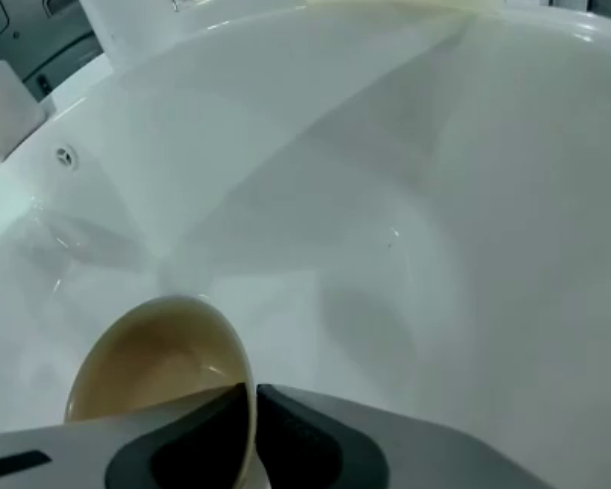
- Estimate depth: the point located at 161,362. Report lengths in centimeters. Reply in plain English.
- Somewhere near 11.0 cm.
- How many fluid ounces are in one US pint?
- 16
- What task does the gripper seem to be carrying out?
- Handling a cup in a sink
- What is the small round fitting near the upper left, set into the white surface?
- A sink overflow hole
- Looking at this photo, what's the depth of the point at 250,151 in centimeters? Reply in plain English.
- Looks like 11.9 cm.
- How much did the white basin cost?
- Can't tell from the photo
